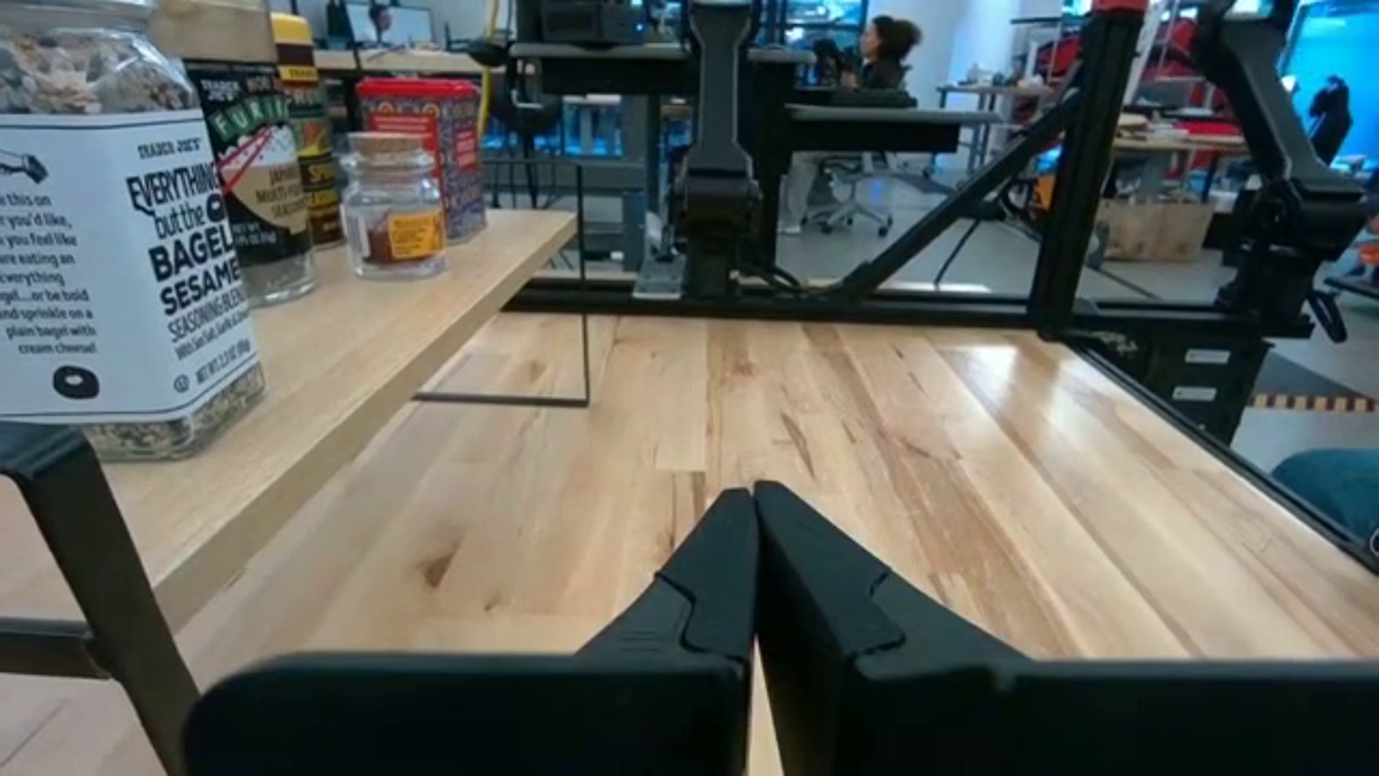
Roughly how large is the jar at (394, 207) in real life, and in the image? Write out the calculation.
Physical size ≈ 6.1 cm
Opposite edges: (394, 134), (394, 276)
Size in the image = 276 − 134 = 142 px
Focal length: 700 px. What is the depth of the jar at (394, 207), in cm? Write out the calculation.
Distance = focal length × physical size ÷ size in the image = 700 × 6.1 ÷ 142 = 30.1 cm
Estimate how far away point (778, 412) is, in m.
0.57
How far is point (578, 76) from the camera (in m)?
1.22
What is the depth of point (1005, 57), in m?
4.95
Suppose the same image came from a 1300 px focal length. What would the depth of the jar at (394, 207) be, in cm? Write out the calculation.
Distance = focal length × physical size ÷ size in the image = 1300 × 6.1 ÷ 142 = 55.8 cm
